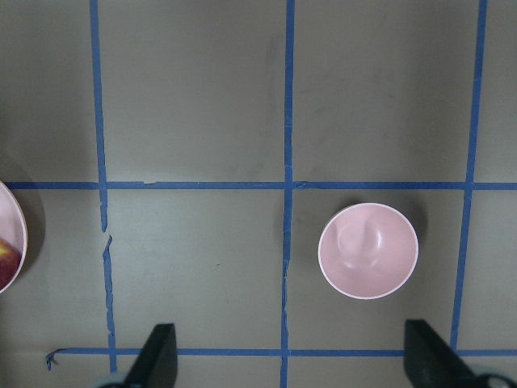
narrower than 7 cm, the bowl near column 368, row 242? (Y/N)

N

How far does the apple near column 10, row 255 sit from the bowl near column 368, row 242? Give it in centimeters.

~47.5 cm

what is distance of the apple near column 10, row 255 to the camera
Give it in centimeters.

~49.3 cm

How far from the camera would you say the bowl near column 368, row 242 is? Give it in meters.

~0.500 m

